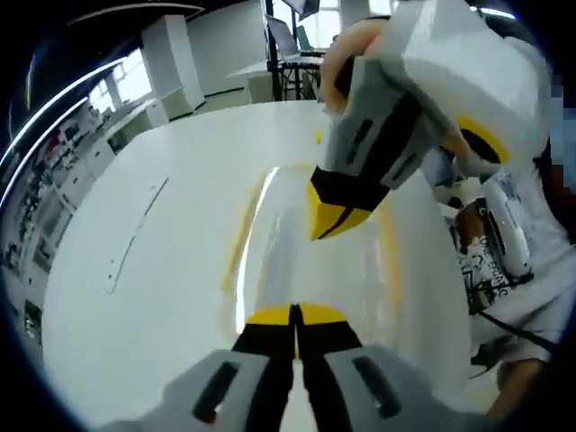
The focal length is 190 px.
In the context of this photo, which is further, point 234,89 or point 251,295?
point 234,89

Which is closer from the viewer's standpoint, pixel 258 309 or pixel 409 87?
pixel 409 87

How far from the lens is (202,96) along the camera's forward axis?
11.476 feet

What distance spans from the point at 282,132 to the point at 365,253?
35.7 cm

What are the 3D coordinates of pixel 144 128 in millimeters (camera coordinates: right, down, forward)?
(-2191, -1287, 1953)

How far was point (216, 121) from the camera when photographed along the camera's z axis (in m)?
0.569

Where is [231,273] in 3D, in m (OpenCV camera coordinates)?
(-0.077, 0.074, 0.226)

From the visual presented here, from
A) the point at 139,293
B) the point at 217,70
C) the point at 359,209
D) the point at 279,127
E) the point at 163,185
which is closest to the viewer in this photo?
the point at 359,209

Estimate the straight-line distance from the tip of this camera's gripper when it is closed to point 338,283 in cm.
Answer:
10.4

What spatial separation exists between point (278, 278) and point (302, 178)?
17.9 centimetres

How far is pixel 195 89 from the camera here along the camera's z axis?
10.489 ft

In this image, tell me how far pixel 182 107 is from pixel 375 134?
175.97 inches

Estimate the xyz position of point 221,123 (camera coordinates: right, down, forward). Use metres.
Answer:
(-0.231, -0.301, 0.544)

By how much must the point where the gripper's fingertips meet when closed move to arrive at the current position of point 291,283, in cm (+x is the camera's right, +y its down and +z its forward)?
(0.1, 3.0, 8.8)

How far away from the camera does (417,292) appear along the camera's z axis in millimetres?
183

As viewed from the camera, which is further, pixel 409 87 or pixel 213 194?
pixel 213 194

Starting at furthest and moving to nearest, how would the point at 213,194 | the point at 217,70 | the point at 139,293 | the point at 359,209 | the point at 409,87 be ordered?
1. the point at 217,70
2. the point at 213,194
3. the point at 139,293
4. the point at 359,209
5. the point at 409,87

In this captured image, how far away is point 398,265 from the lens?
8.28 inches

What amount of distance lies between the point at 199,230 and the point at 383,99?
289 millimetres

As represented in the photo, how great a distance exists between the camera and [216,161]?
1.290ft

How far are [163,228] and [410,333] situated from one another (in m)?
0.405

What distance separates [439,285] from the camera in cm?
18.0

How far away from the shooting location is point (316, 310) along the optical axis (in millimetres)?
86

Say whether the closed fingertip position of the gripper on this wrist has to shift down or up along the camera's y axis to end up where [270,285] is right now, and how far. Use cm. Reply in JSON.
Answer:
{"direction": "down", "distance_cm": 3.3}

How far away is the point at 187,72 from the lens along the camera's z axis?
108.31 inches

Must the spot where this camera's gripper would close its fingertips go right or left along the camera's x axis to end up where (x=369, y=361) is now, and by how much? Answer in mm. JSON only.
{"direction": "right", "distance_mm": 28}
